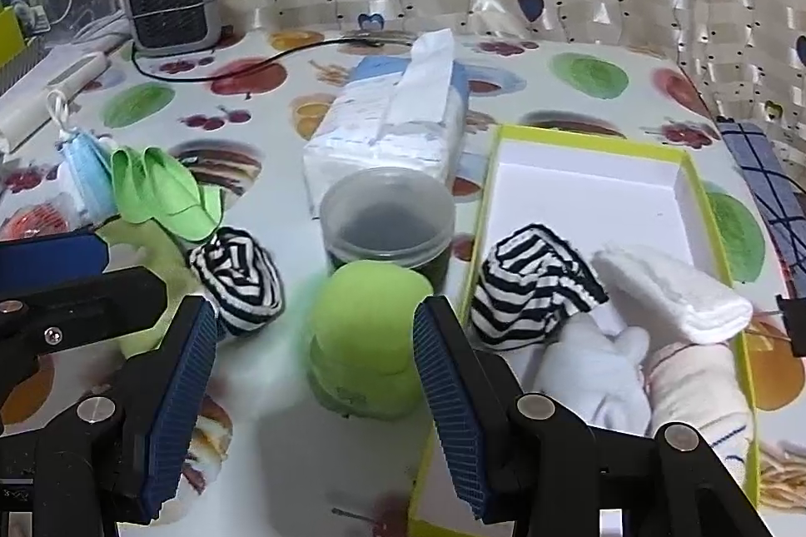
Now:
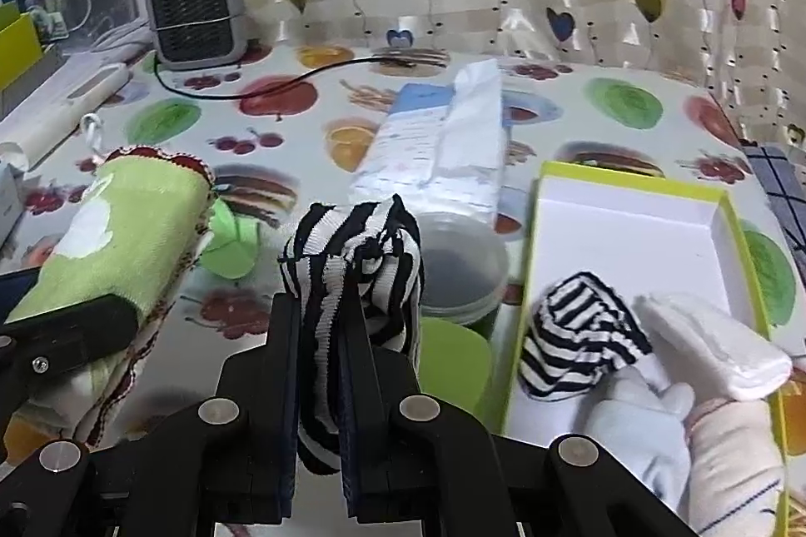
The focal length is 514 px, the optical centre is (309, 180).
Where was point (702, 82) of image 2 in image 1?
[673, 57]
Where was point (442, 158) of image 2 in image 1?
[389, 115]
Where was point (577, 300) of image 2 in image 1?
[528, 250]
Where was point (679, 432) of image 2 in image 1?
[634, 375]
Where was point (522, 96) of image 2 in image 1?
[486, 70]
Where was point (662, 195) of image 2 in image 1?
[622, 155]
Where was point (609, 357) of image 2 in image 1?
[560, 302]
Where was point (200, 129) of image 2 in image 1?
[172, 109]
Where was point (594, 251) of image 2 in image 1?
[551, 208]
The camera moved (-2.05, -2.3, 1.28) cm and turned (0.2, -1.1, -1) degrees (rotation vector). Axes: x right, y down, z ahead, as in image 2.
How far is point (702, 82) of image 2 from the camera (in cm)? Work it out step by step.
In image 1: (673, 57)
Lens distortion: too large to triangulate
Depth by eye ≈ 54.6 cm
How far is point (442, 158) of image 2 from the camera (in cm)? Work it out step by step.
In image 1: (389, 115)
Lens distortion: small
Without the rotation = (389, 115) rotated by (-0.2, 1.1, 1) degrees = (400, 118)
Disparity in x = 400 − 442 = -42 px
Pixels from centre = 400 − 309 = 91 px
Depth = (focal length × move right − pixels from centre × move ahead) ÷ disparity = (514 × (-2.05) − 91 × 1.28) ÷ (-42) = (-1053.7 − 116.48) ÷ (-42) = -1170.18 ÷ (-42) = 27.9 cm
